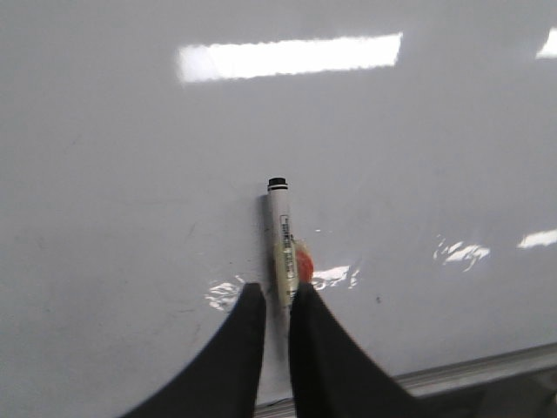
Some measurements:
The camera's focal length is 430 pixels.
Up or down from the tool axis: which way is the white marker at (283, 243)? Down.
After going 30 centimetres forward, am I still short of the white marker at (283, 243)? Nope.
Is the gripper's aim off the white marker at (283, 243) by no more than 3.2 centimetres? Nope.
